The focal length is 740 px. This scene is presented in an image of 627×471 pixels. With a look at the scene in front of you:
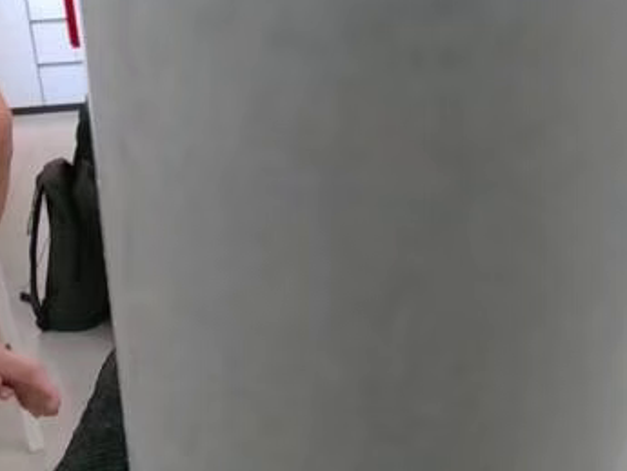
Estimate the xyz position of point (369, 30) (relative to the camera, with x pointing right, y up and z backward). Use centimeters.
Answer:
(0.3, 1.2, -4.5)

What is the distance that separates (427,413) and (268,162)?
21 millimetres

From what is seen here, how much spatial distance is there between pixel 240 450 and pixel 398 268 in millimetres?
18

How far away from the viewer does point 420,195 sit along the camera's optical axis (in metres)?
0.05

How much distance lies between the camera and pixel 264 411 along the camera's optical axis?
0.05 metres

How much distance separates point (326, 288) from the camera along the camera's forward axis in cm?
4.9

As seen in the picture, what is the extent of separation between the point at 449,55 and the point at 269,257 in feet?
0.06

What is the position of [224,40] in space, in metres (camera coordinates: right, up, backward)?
(-0.006, 0.012, -0.047)

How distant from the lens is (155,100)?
1.97 inches

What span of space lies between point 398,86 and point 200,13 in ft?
0.04

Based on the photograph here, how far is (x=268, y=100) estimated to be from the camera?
1.85 inches

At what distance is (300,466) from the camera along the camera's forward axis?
0.173 ft

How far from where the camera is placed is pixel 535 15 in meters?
0.05

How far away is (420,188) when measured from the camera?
0.05 metres
